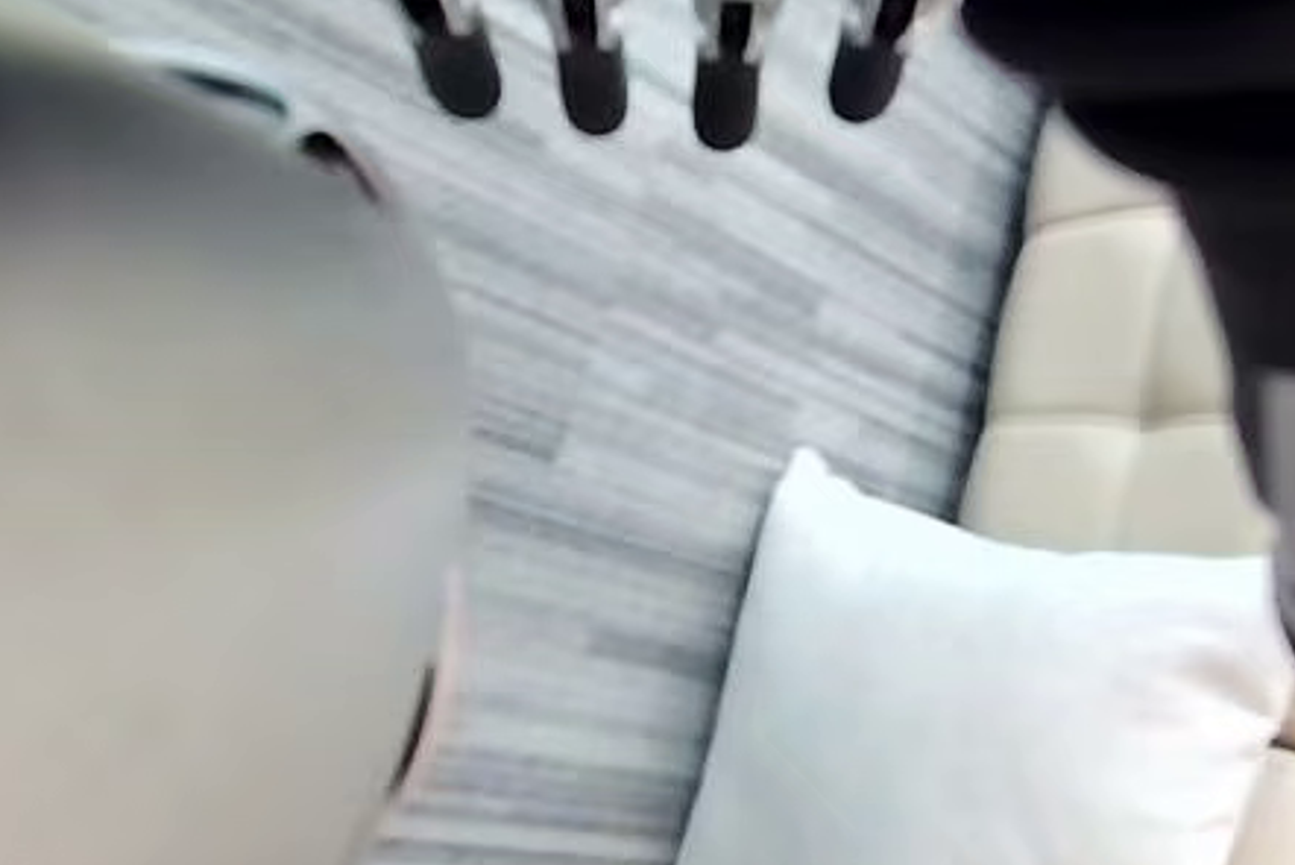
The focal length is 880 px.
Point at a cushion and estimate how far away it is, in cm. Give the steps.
Location: (985, 755)
Edges: (721, 713), (1230, 838)
Apparent span = sqrt((1230 - 721)^2 + (838 - 713)^2) = 524 px
Physical span ≈ 31.9 cm
Distance = focal length * physical span / apparent span = 880 * 31.9 / 524 = 53.6 cm
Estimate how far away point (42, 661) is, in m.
0.129
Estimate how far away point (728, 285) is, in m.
0.732
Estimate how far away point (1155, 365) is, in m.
0.689
